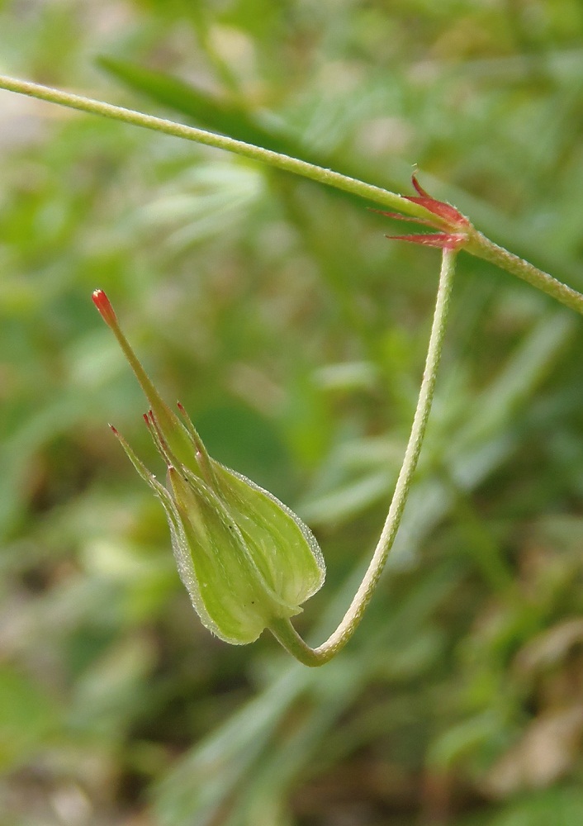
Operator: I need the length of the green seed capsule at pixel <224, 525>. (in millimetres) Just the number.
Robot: 20
